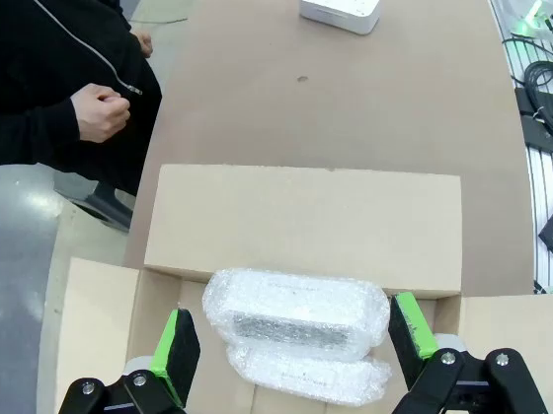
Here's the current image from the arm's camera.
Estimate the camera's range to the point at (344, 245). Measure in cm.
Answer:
34.9 cm
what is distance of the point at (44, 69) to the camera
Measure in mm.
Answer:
465 mm
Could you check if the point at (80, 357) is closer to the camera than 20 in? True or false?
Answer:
True
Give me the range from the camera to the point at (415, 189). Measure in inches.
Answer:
13.8 in
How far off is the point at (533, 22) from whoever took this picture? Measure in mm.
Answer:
627 mm
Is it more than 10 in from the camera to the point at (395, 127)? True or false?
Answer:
True
